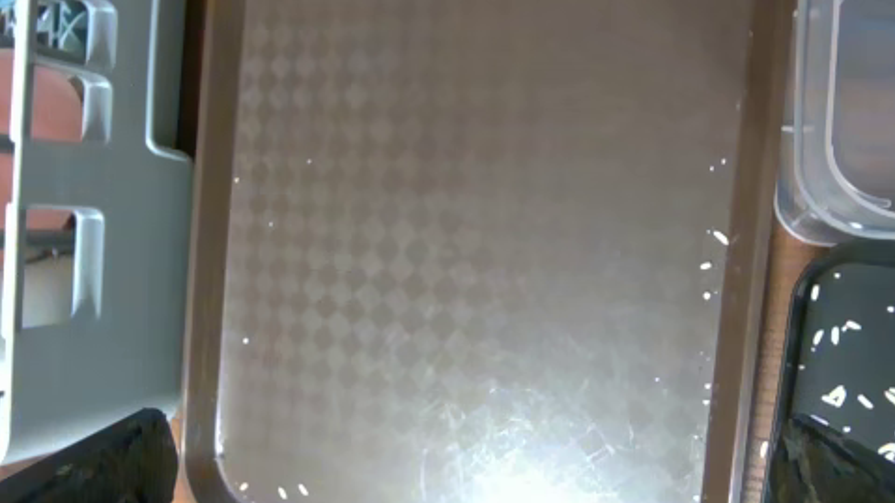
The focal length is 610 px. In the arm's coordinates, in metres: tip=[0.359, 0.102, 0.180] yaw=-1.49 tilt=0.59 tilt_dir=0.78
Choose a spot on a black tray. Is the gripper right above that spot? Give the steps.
Black tray: pixel (884, 285)
Going straight down, the gripper lands at: (634, 330)
Offset right in the image ≈ 0.093 m
Offset up in the image ≈ 0.023 m
Image right, in the arm's axes = (cos(yaw), sin(yaw)) = (cos(-1.49), sin(-1.49)) = (0.081, -0.997)
Image up, in the arm's axes = (-sin(yaw), cos(yaw)) = (0.997, 0.081)
Move = offset right · image right + offset up · image up = 0.093 · (0.081, -0.997) + 0.023 · (0.997, 0.081) = (0.030, -0.091) m
Target = tip + move = (0.359, 0.102) + (0.030, -0.091) = (0.389, 0.011) m
Distance to move = √(0.030² + (-0.091)²) = 0.096 m
Lined up (within 0.02 m)? 0.096 ≥ 0.02, so no
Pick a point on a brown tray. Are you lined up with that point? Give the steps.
Brown tray: pixel (490, 116)
Going straight down, the gripper lands at: (634, 330)
Offset right in the image ≈ -0.068 m
Offset up in the image ≈ 0.099 m
Image right, in the arm's axes = (cos(yaw), sin(yaw)) = (cos(-1.49), sin(-1.49)) = (0.081, -0.997)
Image up, in the arm's axes = (-sin(yaw), cos(yaw)) = (0.997, 0.081)
Move = offset right · image right + offset up · image up = -0.068 · (0.081, -0.997) + 0.099 · (0.997, 0.081) = (0.093, 0.076) m
Target = tip + move = (0.359, 0.102) + (0.093, 0.076) = (0.452, 0.178) m
Distance to move = √(0.093² + 0.076²) = 0.120 m
Lined up (within 0.02 m)? 0.120 ≥ 0.02, so no
